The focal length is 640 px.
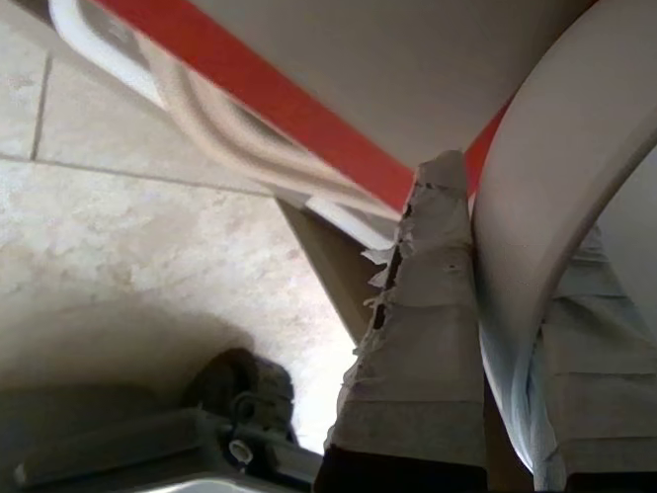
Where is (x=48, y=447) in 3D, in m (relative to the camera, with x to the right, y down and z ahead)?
(-0.207, 0.150, 0.528)

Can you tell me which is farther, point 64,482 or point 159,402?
point 159,402

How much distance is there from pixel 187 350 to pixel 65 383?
0.120 meters

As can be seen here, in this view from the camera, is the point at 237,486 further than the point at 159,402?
No

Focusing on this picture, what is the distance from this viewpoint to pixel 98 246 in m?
0.653

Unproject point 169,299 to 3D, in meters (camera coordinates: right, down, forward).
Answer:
(-0.161, 0.055, 0.705)

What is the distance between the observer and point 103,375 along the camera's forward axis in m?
0.724

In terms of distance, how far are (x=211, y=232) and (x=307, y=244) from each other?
185mm

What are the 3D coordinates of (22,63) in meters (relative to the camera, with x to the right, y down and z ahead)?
(-0.242, -0.148, 0.551)

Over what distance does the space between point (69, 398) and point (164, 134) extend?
0.844ft

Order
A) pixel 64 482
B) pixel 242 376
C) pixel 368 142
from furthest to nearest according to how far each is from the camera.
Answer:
pixel 242 376 > pixel 64 482 > pixel 368 142

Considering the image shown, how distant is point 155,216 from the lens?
655mm

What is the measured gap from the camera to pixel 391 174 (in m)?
0.219

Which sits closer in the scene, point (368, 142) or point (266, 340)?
point (368, 142)

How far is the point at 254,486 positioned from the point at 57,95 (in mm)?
361

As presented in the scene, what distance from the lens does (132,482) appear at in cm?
50.4

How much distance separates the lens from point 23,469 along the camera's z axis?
513 mm

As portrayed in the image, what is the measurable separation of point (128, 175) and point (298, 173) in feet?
1.394

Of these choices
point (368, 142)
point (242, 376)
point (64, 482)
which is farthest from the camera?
point (242, 376)

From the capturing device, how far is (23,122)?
22.72 inches

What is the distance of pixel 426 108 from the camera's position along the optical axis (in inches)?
8.13

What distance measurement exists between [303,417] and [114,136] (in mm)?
433

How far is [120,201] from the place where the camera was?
25.07 inches
